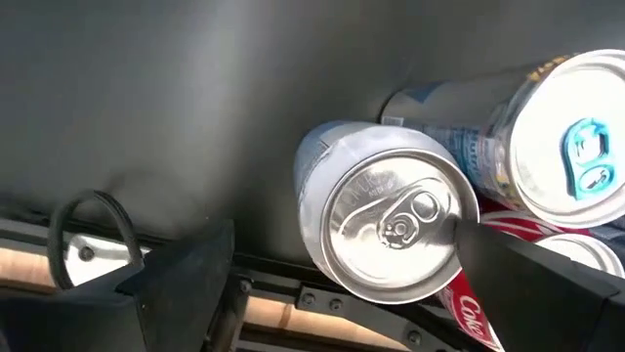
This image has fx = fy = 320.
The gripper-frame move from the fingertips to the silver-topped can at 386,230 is 13 mm right, 4 mm up and 4 mm back.
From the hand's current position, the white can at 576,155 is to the right.
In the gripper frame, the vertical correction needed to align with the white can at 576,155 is 30 mm up.
